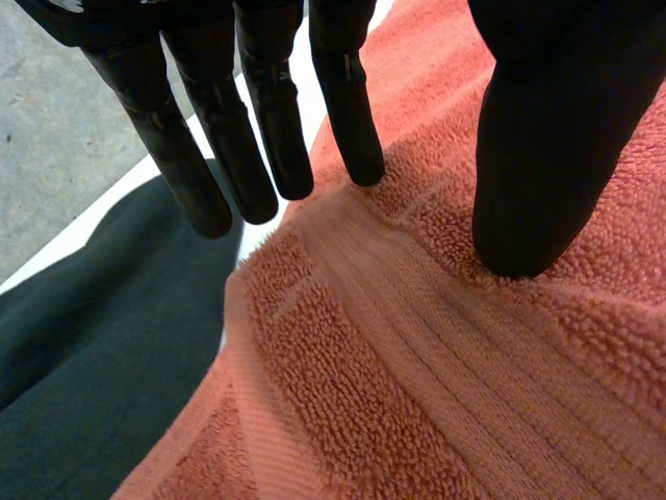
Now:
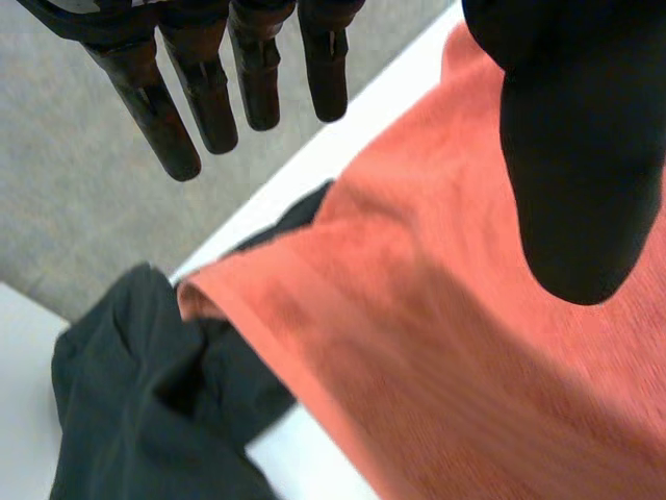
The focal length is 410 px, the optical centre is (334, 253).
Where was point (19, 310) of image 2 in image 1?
out of view
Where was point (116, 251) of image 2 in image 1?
out of view
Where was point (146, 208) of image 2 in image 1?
out of view
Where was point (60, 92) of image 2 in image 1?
out of view
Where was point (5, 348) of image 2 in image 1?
out of view
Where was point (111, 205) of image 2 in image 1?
out of view
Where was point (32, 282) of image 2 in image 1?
out of view
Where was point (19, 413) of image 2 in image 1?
out of view
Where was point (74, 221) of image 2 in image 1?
out of view
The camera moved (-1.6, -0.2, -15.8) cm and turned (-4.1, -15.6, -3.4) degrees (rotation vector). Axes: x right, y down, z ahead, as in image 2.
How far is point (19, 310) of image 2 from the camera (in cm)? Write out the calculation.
Same point in image 1: out of view, so can't triangulate
Estimated depth ≈ 56.3 cm
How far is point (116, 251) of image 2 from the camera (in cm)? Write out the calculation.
Same point in image 1: out of view, so can't triangulate
Estimated depth ≈ 64.4 cm
